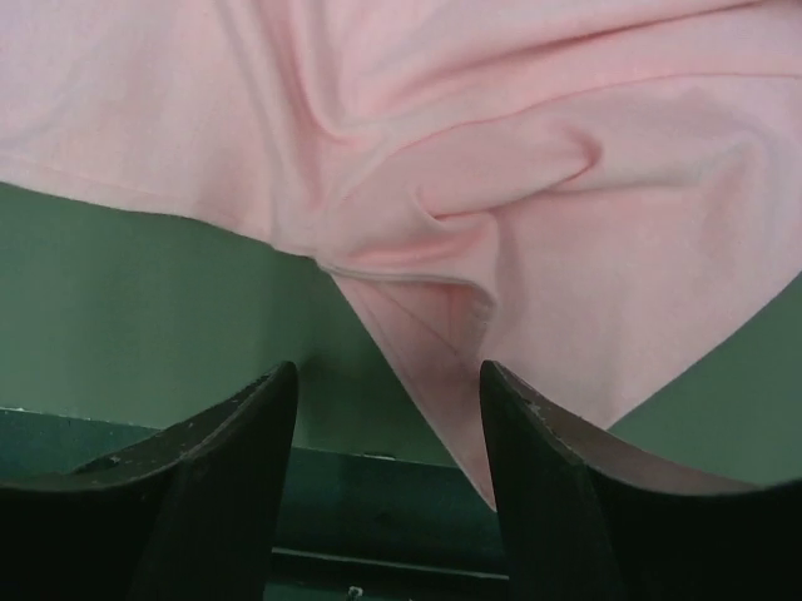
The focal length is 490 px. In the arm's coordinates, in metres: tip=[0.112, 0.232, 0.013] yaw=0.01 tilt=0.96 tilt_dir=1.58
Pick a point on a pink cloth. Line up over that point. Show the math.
Pink cloth: at (549, 188)
Spot straight below the gripper: (388, 370)
Offset right in the picture ~ 0.048 m
Offset up in the picture ~ 0.054 m
Picture right, in the arm's axes = (cos(yaw), sin(yaw)) = (cos(0.01), sin(0.01)) = (1.000, 0.010)
Picture up, in the arm's axes = (-sin(yaw), cos(yaw)) = (-0.010, 1.000)
Move = offset right * picture right + offset up * picture up = 0.048 * (1.000, 0.010) + 0.054 * (-0.010, 1.000) = (0.047, 0.054) m
New position = tip + move = (0.112, 0.232) + (0.047, 0.054) = (0.159, 0.286) m
Length of the move = sqrt(0.047**2 + 0.054**2) = 0.072 m
Lined up to begin with (within 0.02 m)? 0.072 >= 0.02, so no
